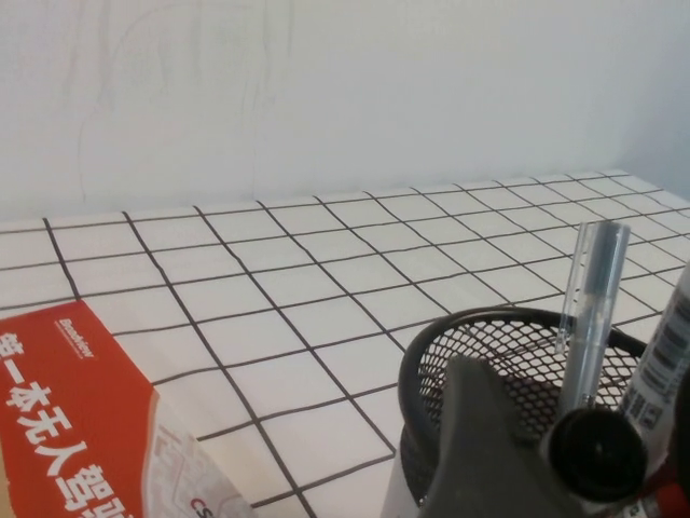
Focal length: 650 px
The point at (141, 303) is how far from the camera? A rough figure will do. Along the camera's viewing axis, the point at (141, 303) is 370 mm out.
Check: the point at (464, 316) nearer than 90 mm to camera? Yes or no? No
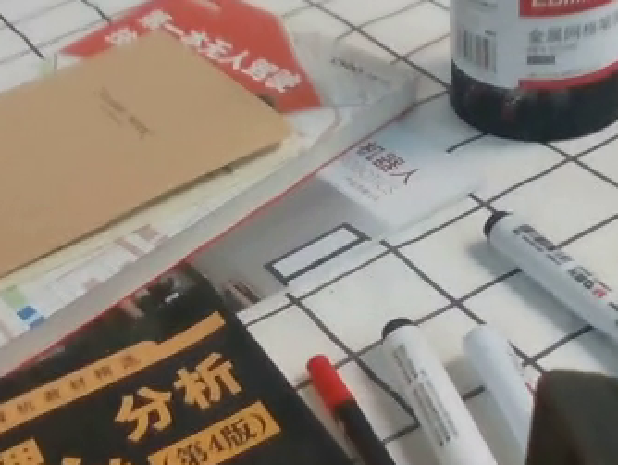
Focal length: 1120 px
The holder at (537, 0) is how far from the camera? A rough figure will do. Along the camera's viewing axis, the holder at (537, 0) is 476 mm out.
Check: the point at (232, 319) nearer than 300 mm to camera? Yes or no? No
